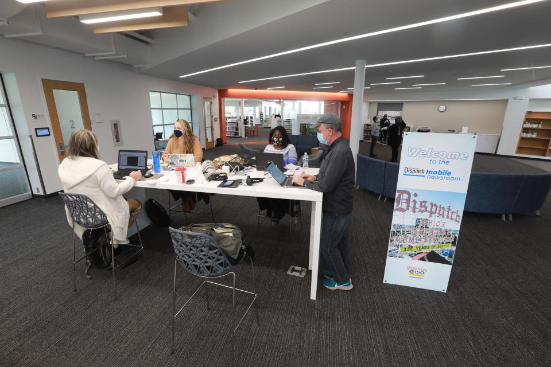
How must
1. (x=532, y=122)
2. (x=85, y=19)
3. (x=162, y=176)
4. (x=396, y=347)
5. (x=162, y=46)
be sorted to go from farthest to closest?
(x=532, y=122) > (x=162, y=46) > (x=85, y=19) > (x=162, y=176) > (x=396, y=347)

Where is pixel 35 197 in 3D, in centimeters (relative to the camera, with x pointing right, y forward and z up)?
(-499, 521, -29)

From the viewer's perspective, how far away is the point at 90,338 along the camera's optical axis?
2025mm

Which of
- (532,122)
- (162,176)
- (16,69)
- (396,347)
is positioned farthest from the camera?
(532,122)

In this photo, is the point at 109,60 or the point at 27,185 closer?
the point at 27,185

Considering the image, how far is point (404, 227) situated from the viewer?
245 cm

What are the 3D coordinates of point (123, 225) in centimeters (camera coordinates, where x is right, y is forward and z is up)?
(-153, 253, -42)

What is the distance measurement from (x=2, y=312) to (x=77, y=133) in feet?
5.77

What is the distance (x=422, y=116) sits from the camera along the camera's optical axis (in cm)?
1420

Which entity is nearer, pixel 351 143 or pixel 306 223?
pixel 306 223

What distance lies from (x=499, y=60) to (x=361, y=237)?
5.76 m

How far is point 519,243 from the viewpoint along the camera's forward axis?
11.7 feet

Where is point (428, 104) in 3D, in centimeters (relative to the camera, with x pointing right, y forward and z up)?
(845, 1388, 439)

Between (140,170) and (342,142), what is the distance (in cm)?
239

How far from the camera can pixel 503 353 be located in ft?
6.27

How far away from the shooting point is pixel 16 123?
4820mm

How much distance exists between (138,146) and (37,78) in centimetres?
318

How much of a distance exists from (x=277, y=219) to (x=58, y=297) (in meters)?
2.64

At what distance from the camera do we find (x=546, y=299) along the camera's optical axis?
2.47 metres

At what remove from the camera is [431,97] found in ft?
42.9

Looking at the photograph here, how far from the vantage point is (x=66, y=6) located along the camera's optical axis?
11.0 ft

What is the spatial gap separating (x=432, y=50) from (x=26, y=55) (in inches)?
305

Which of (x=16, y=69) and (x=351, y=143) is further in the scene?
(x=351, y=143)
